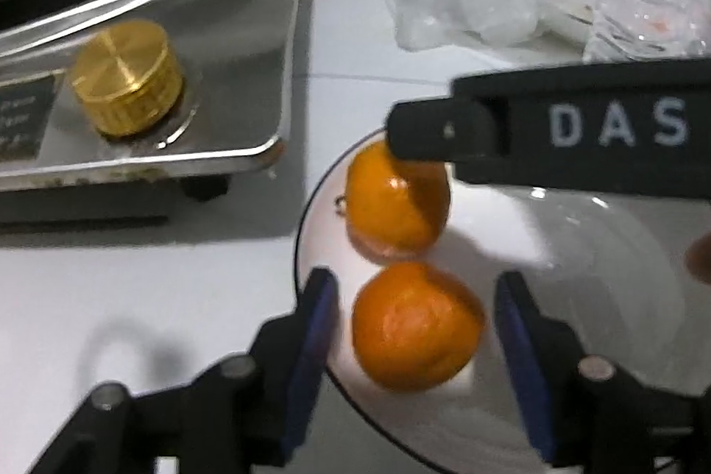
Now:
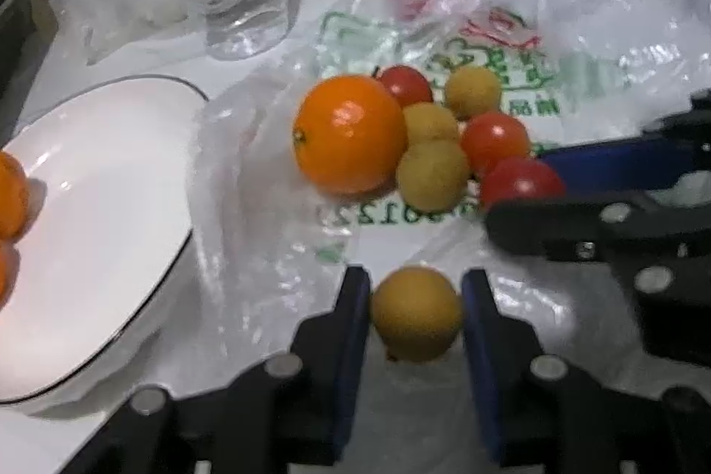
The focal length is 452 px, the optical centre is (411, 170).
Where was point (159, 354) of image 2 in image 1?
hidden
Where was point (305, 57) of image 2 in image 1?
out of view
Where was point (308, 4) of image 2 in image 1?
hidden
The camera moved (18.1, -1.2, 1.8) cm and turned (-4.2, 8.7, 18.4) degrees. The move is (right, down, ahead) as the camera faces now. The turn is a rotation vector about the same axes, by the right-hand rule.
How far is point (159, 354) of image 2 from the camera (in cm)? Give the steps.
In image 1: hidden, so can't triangulate
Depth by eye ≈ 12.2 cm
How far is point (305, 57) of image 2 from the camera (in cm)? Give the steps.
In image 1: out of view, so can't triangulate
Depth by eye ≈ 20.9 cm
